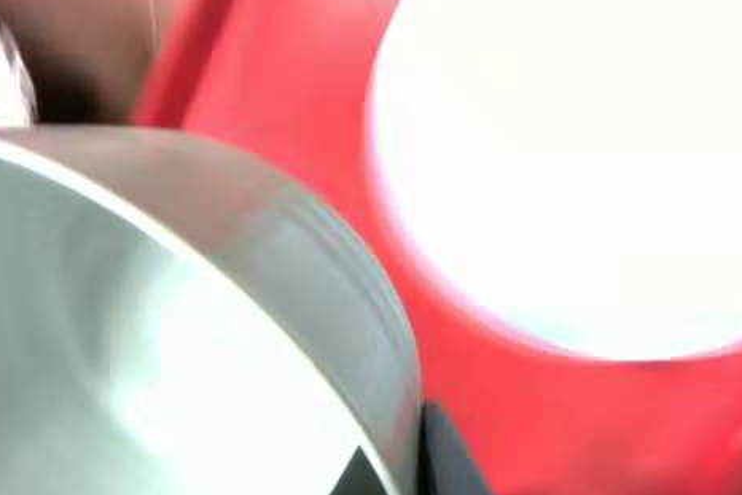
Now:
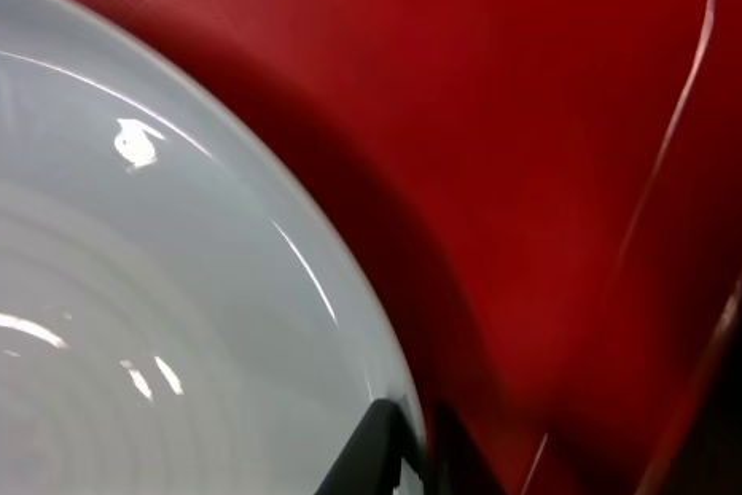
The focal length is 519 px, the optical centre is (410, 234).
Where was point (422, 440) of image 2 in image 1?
on the gripper
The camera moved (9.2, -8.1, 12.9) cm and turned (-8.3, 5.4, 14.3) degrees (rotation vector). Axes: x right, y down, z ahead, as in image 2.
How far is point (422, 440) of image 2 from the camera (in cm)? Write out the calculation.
Same point in image 1: it moves with the camera, so can't triangulate
Estimated depth ≈ 8.8 cm
